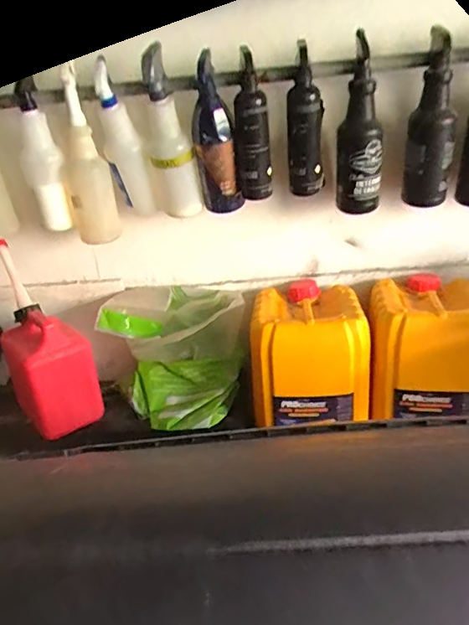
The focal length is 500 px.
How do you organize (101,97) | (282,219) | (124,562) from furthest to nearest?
1. (282,219)
2. (101,97)
3. (124,562)

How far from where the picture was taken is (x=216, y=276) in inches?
45.97

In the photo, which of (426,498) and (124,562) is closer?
(124,562)

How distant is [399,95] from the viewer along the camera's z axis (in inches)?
37.46

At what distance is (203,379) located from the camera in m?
1.112

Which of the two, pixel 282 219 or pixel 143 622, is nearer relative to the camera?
pixel 143 622

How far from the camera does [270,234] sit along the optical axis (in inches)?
43.43

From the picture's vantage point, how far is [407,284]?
44.00 inches

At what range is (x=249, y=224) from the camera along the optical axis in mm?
1055

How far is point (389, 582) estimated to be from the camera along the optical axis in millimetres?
360

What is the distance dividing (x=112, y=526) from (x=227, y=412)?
25.01 inches

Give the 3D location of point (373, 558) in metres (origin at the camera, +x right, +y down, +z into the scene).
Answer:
(0.103, 0.183, 0.369)

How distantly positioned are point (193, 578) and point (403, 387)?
0.684 metres

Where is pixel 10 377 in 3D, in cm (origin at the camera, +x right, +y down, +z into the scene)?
(-56.5, 16.4, 125.3)

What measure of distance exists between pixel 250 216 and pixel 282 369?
0.323 meters

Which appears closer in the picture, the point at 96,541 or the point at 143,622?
the point at 143,622

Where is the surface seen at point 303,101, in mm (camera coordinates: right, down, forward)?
(120, -365, 860)

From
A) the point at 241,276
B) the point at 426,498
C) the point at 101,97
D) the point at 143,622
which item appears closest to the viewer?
the point at 143,622

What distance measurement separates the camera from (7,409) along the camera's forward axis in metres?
1.186

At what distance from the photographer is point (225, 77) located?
858mm

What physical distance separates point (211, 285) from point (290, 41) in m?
0.533

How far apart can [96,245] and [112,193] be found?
16.4 cm

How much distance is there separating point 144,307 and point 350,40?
66.7 centimetres
